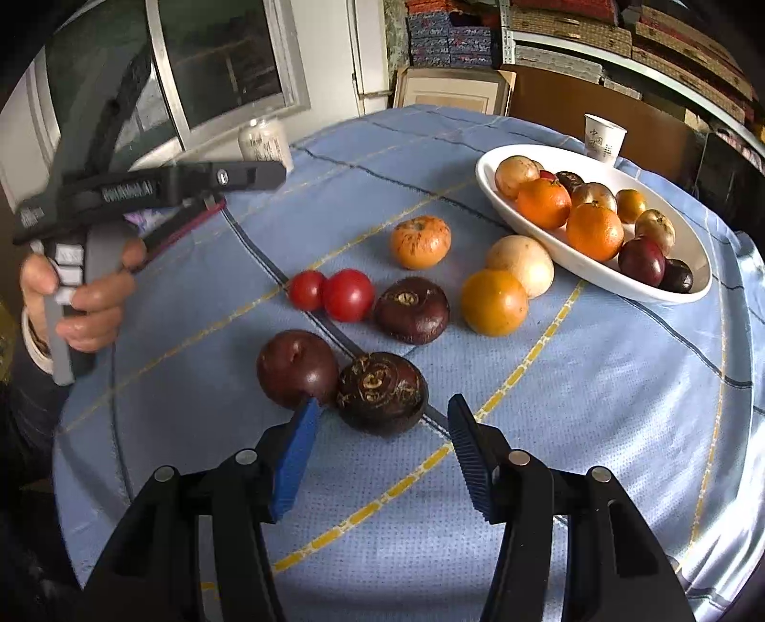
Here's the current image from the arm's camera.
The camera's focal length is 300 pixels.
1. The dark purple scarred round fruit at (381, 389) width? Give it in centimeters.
Approximately 4.2 cm
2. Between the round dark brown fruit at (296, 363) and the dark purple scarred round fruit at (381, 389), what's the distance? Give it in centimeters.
Approximately 4.0 cm
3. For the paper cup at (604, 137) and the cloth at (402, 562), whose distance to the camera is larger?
The paper cup
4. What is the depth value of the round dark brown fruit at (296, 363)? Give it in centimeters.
Approximately 12.7 cm
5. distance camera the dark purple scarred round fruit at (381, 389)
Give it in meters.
Approximately 0.128 m
